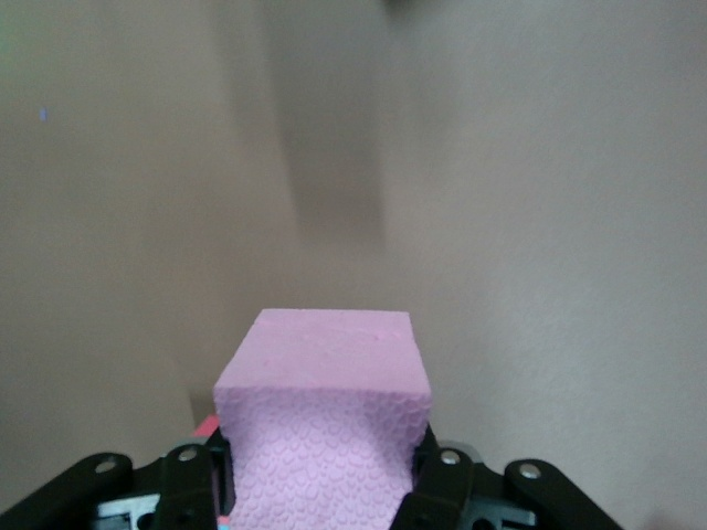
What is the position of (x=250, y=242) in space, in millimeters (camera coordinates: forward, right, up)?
(331, -83, 21)

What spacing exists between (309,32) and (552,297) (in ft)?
0.78

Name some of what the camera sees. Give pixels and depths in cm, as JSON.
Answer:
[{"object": "held pink cube", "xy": [323, 424], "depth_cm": 11.8}]

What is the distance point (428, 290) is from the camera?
1.008 ft

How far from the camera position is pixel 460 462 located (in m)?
0.11

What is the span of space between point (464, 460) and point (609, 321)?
0.722ft

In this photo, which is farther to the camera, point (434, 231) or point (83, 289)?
point (83, 289)

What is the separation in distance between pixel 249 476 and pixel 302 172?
0.733 ft

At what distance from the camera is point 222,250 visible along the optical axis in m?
0.34

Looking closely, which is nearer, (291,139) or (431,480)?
(431,480)

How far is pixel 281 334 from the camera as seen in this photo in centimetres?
15.0

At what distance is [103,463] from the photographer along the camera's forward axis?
0.11 m

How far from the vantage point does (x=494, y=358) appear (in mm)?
309

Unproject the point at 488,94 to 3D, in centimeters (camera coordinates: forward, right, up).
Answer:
(26.3, 8.1, 10.8)

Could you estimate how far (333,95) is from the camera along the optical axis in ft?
0.94

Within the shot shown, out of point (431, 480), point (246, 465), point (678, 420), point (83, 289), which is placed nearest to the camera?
point (431, 480)

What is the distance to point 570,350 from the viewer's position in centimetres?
29.4

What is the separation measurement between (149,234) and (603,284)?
0.34 m
